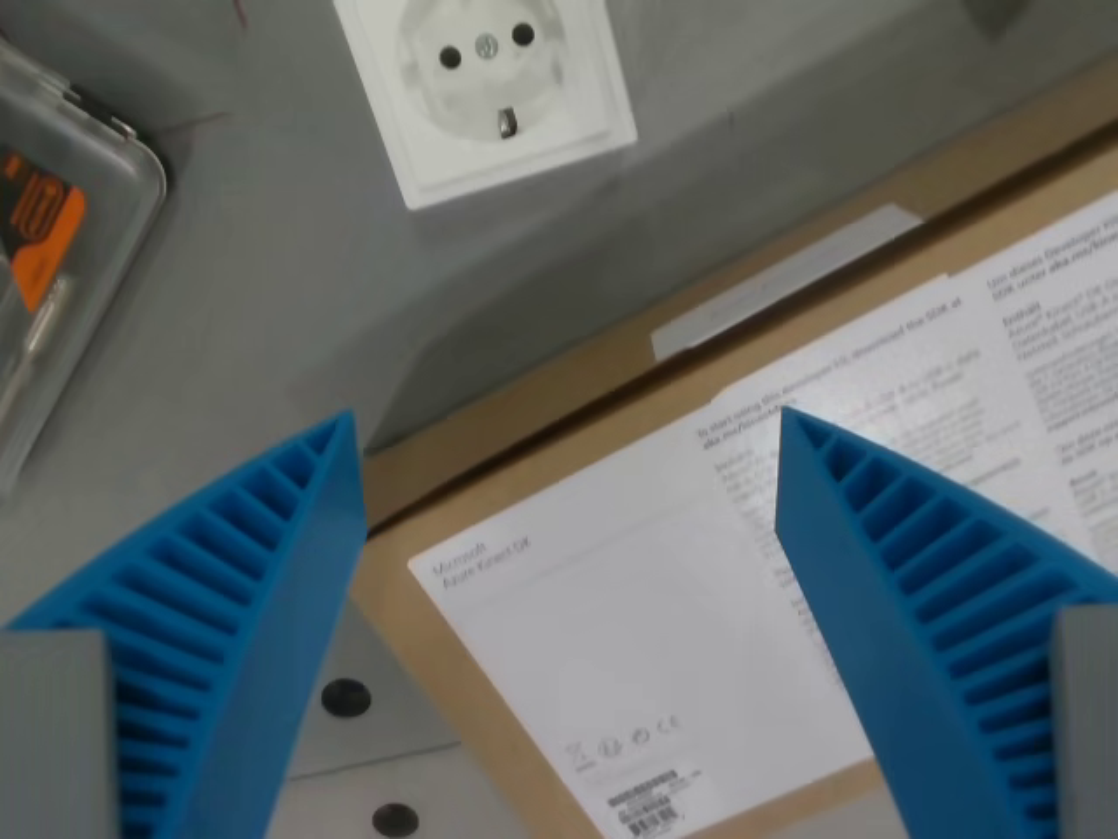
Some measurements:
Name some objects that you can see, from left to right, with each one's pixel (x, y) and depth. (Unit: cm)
clear plastic case: [81, 193], 28.9 cm
brown cardboard box: [385, 589], 29.7 cm
white power socket: [467, 97], 26.8 cm
brown cardboard box: [937, 186], 27.7 cm

